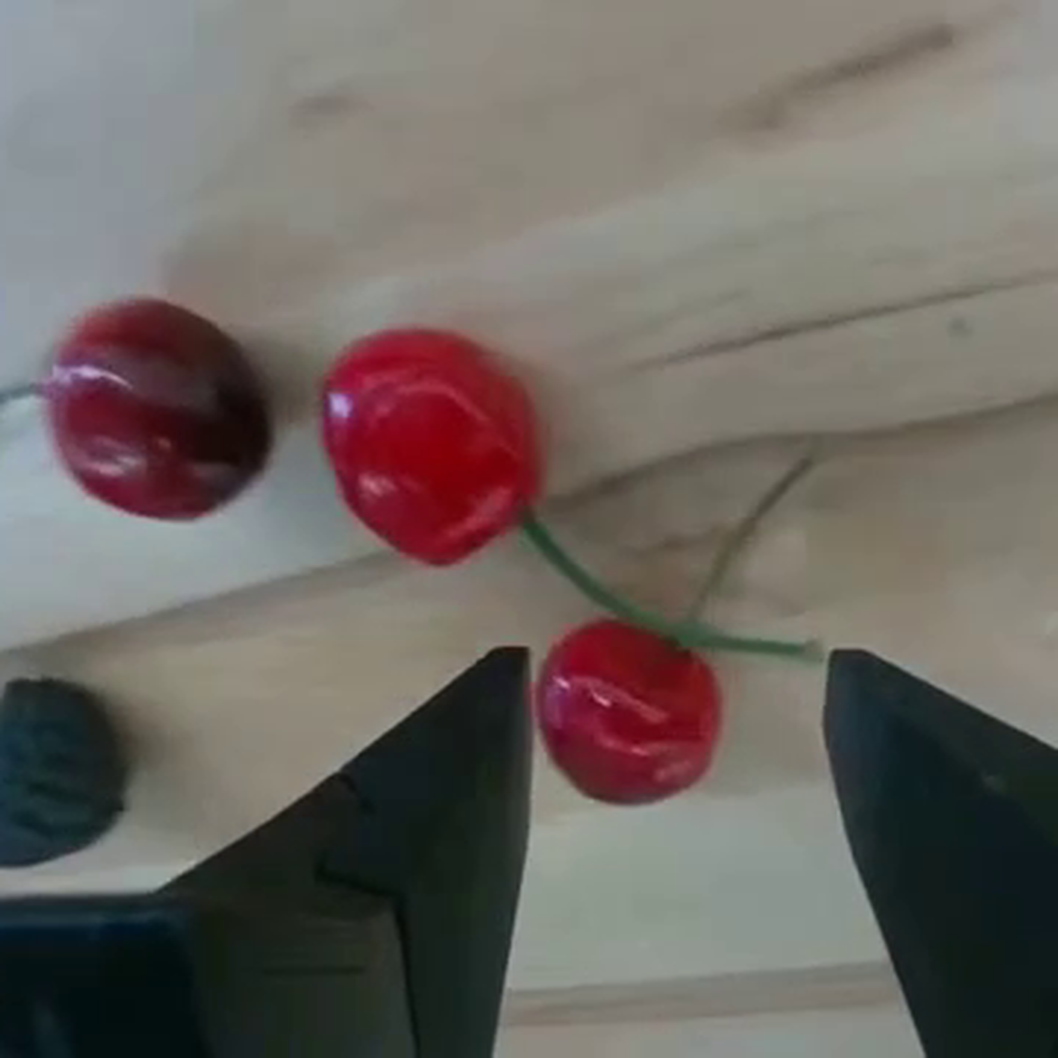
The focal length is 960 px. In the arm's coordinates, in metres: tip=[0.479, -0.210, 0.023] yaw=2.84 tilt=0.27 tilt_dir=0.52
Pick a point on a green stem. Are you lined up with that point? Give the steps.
Green stem: at (692, 633)
Where the gripper would land: (723, 587)
Gap right in the image ≈ -0.004 m
Gap up in the image ≈ -0.008 m
Image right, in the arm's axes = (cos(yaw), sin(yaw)) = (cos(2.84), sin(2.84)) = (-0.955, 0.297)
Image up, in the arm's axes = (-sin(yaw), cos(yaw)) = (-0.297, -0.955)
Move = gap right * image right + gap up * image up = -0.004 * (-0.955, 0.297) + (-0.008) * (-0.297, -0.955) = (0.006, 0.006) m
Target = tip + move = (0.479, -0.210) + (0.006, 0.006) = (0.485, -0.204) m
Distance to move = sqrt(0.006^2 + 0.006^2) = 0.008 m
Lined up (within 0.02 m)? 0.008 < 0.02, so yes
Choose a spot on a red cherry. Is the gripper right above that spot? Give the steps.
Red cherry: at (430, 424)
Where the gripper would land: (723, 587)
Gap right in the image ≈ -0.030 m
Gap up in the image ≈ 0.030 m
Image right, in the arm's axes = (cos(yaw), sin(yaw)) = (cos(2.84), sin(2.84)) = (-0.955, 0.297)
Image up, in the arm's axes = (-sin(yaw), cos(yaw)) = (-0.297, -0.955)
Move = gap right * image right + gap up * image up = -0.030 * (-0.955, 0.297) + 0.030 * (-0.297, -0.955) = (0.020, -0.038) m
Target = tip + move = (0.479, -0.210) + (0.020, -0.038) = (0.499, -0.248) m
Distance to move = sqrt(0.020^2 + (-0.038)^2) = 0.043 m
Lined up (within 0.02 m)? 0.043 >= 0.02, so no
